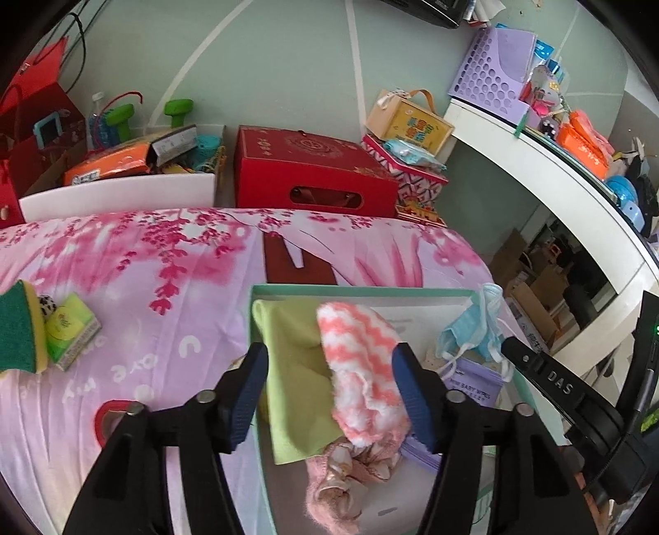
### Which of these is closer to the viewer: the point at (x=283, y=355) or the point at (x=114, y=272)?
point at (x=283, y=355)

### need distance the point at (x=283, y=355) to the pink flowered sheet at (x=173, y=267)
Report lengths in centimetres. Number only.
16.7

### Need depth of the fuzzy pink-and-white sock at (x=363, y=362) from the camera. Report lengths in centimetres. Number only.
15.5

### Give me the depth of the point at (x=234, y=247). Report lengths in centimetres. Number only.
28.4

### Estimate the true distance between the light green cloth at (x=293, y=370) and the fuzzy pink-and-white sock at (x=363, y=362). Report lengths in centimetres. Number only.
5.0

